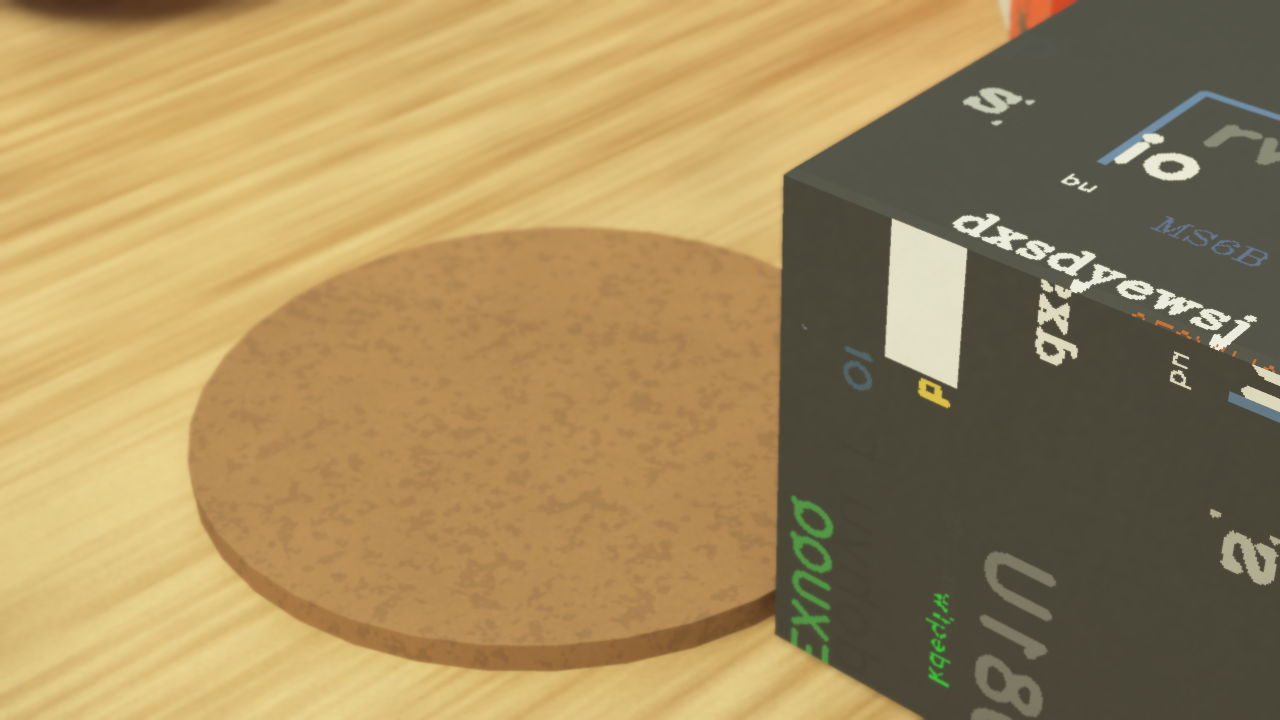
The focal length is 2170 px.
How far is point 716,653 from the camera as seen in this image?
0.26m

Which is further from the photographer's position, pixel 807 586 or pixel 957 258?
pixel 807 586

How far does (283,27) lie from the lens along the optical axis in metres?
0.40

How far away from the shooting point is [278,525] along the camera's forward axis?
272mm

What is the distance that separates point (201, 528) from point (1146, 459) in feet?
0.42

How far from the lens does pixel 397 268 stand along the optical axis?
12.71 inches

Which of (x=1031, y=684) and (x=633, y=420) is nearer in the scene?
(x=1031, y=684)

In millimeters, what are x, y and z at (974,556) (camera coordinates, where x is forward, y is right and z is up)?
(228, 35, -21)

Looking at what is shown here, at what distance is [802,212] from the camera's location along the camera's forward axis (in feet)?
0.73

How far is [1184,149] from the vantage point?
224mm

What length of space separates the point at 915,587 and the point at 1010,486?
2.2 centimetres

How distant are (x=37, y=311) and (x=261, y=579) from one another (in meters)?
0.08

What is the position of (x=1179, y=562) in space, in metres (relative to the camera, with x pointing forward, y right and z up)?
(0.209, 0.052, -0.019)

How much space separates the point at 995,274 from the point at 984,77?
0.123ft

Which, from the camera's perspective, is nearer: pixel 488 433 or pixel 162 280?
pixel 488 433

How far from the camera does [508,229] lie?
0.34 metres

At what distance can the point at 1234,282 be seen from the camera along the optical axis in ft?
0.66
